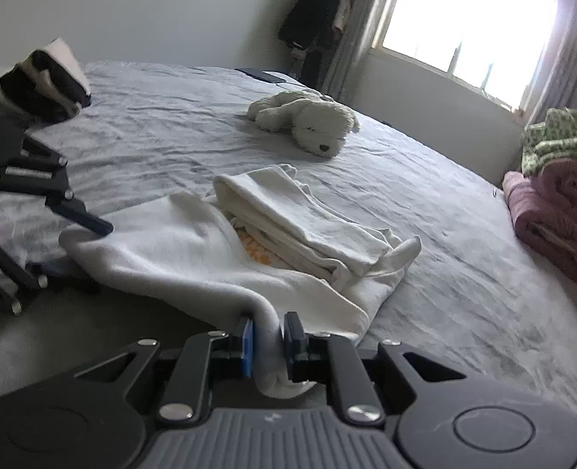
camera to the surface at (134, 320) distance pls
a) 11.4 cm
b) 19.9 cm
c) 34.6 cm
b
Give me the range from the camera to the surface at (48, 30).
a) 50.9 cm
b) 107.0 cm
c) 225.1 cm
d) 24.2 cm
b
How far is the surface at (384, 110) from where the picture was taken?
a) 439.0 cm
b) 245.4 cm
b
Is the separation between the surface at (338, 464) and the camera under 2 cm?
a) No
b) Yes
a
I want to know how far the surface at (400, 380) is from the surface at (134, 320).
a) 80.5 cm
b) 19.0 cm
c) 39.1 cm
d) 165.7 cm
b
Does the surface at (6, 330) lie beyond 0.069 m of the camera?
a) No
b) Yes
b
